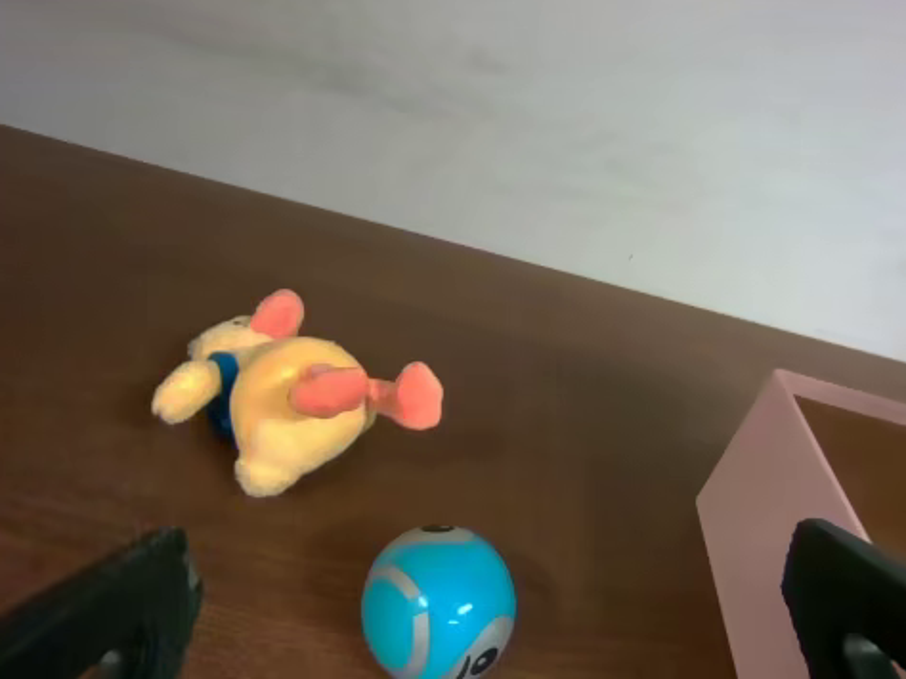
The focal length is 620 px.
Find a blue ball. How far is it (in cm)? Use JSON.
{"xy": [438, 590], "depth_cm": 21.6}
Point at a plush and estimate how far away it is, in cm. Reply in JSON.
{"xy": [285, 391], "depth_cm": 27.7}
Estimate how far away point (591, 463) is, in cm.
38.3
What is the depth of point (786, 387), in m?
0.32
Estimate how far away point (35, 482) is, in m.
0.27
